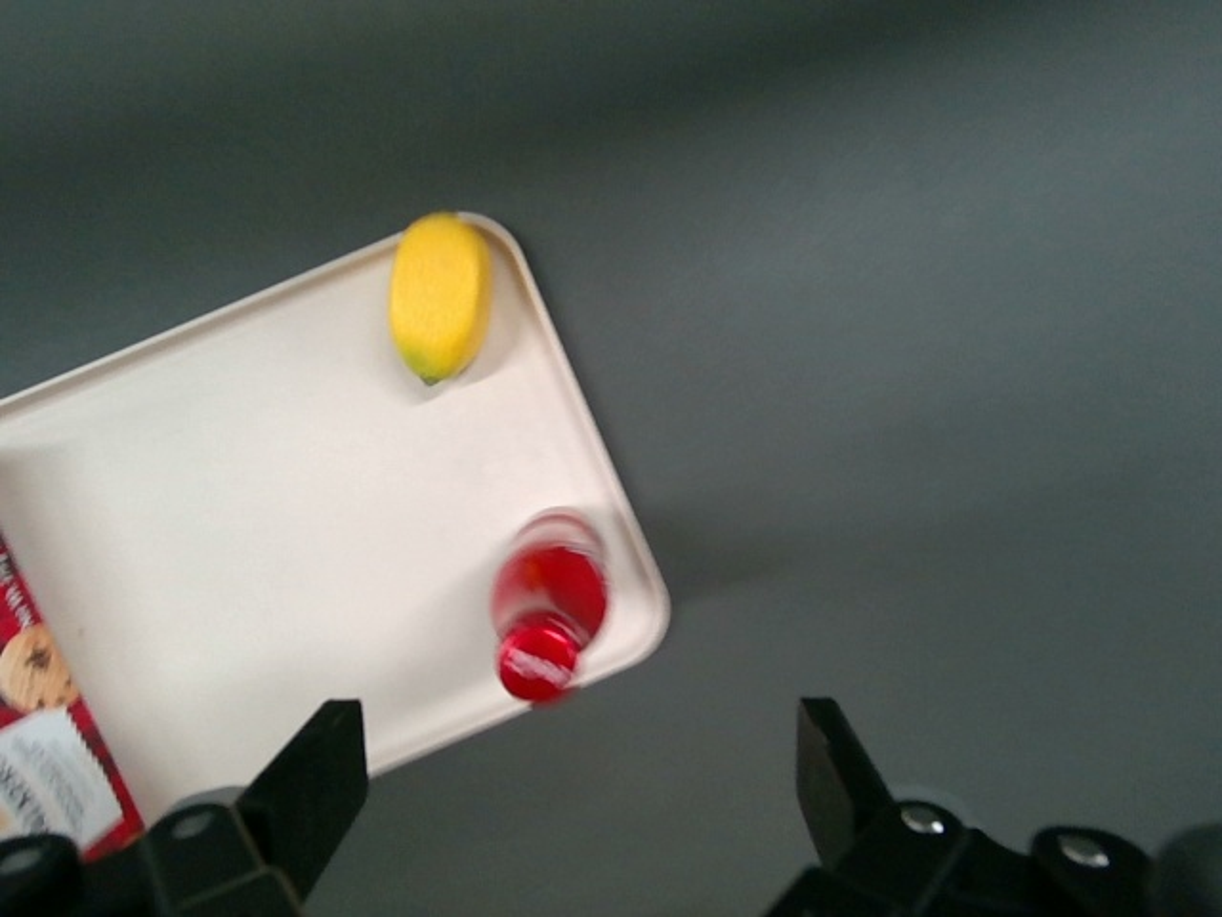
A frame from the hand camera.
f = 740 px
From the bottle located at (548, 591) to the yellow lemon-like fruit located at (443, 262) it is 168 mm.
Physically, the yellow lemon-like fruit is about 80 mm in length.
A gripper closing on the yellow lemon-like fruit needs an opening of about 47 mm.
